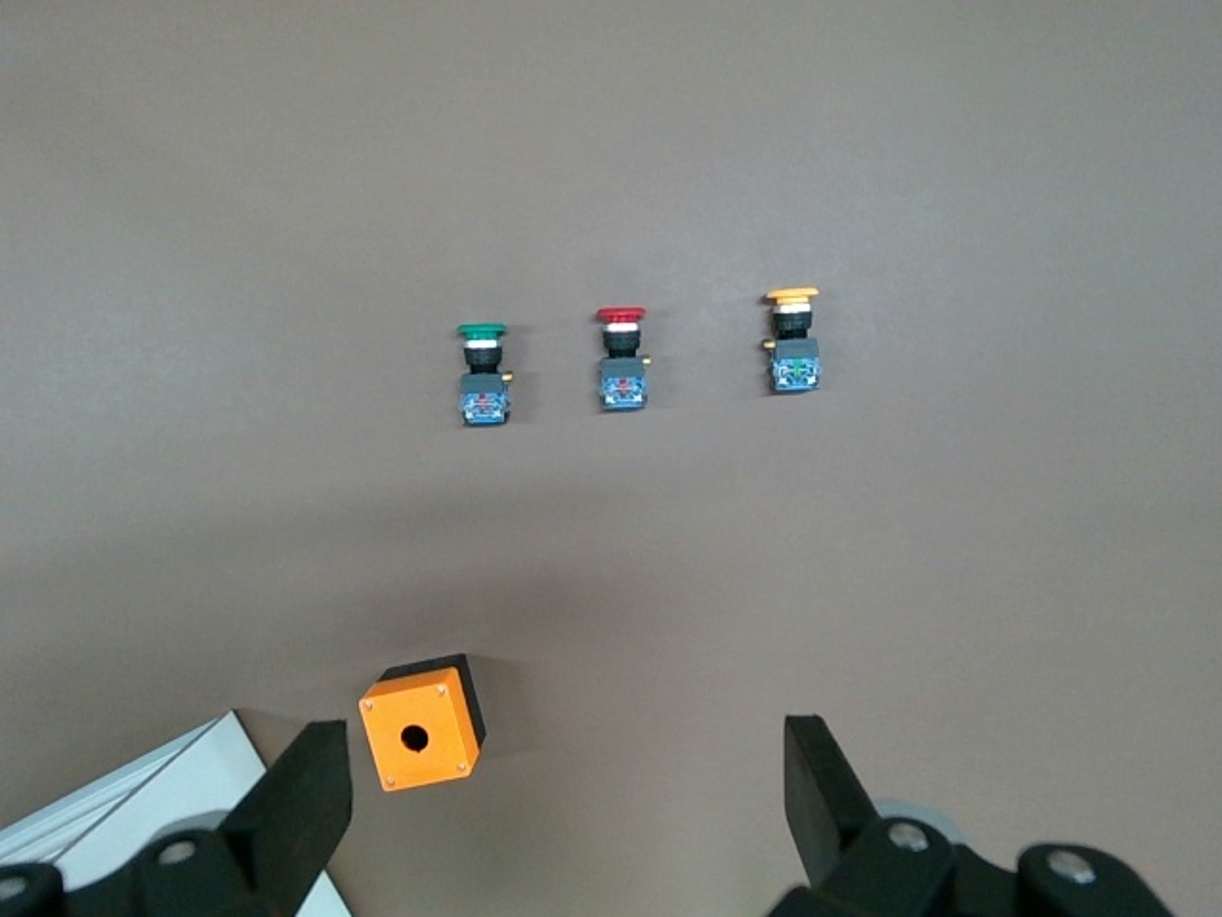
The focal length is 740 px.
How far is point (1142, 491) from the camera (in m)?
0.584
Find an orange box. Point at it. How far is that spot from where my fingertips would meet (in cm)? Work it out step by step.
Where the fingertips would meet: at (566, 730), depth ≈ 16.4 cm
Orange box: at (422, 717), depth ≈ 56.2 cm
Forward = object depth - fingertip depth = 56.2 - 16.4 = 39.8 cm
Right of the fingertips ≈ -13.6 cm
Down from the fingertips ≈ 13.5 cm
Straight-line distance = sqrt(forward^2 + right^2 + down^2) = sqrt(39.8^2 + (-13.6)^2 + 13.5^2) = 44.2 cm
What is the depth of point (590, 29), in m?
0.557
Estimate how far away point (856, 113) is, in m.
0.558
